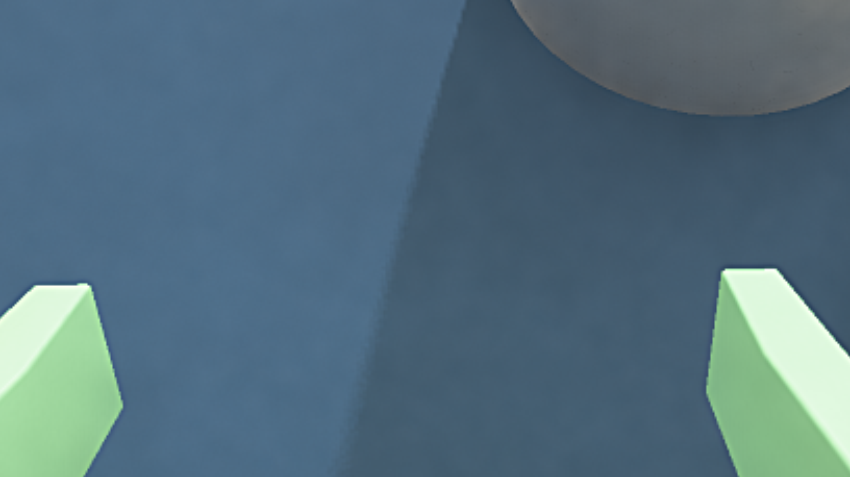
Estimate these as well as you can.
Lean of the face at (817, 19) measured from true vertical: 4 deg
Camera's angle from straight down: 21 deg
